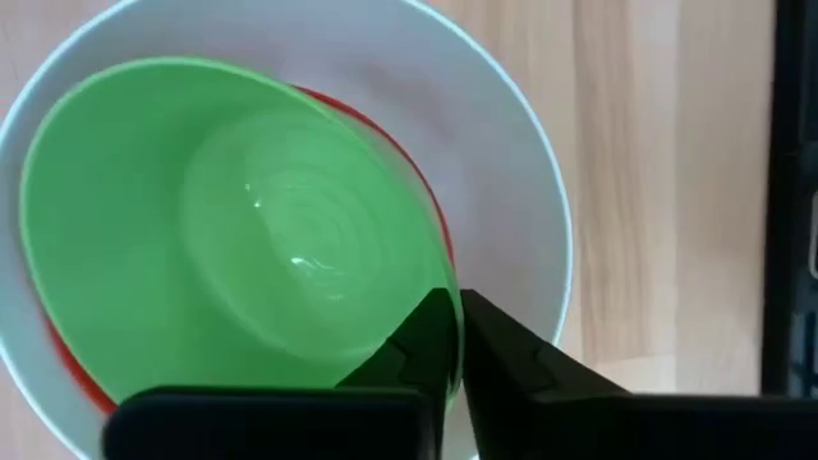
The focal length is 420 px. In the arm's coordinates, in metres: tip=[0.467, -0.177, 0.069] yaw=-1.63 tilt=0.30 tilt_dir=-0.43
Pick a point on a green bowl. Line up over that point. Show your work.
Green bowl: at (234, 242)
Spot straight below the gripper: (419, 267)
Gap right in the image: about -0.070 m
Gap up in the image: about 0.014 m
Image right, in the arm's axes = (cos(yaw), sin(yaw)) = (cos(-1.63), sin(-1.63)) = (-0.059, -0.998)
Image up, in the arm's axes = (-sin(yaw), cos(yaw)) = (0.998, -0.059)
Move = gap right * image right + gap up * image up = -0.070 * (-0.059, -0.998) + 0.014 * (0.998, -0.059) = (0.018, 0.069) m
Target = tip + move = (0.467, -0.177) + (0.018, 0.069) = (0.485, -0.108) m
Distance to move = sqrt(0.018^2 + 0.069^2) = 0.071 m
Already lined up (within 0.02 m)? 0.071 >= 0.02, so no
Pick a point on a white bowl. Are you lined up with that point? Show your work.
White bowl: at (373, 51)
Spot straight below the gripper: (419, 267)
Gap right in the image: about -0.019 m
Gap up in the image: about 0.087 m
Image right, in the arm's axes = (cos(yaw), sin(yaw)) = (cos(-1.63), sin(-1.63)) = (-0.059, -0.998)
Image up, in the arm's axes = (-sin(yaw), cos(yaw)) = (0.998, -0.059)
Move = gap right * image right + gap up * image up = -0.019 * (-0.059, -0.998) + 0.087 * (0.998, -0.059) = (0.088, 0.014) m
Target = tip + move = (0.467, -0.177) + (0.088, 0.014) = (0.555, -0.163) m
Distance to move = sqrt(0.088^2 + 0.014^2) = 0.089 m
Lined up (within 0.02 m)? 0.089 >= 0.02, so no
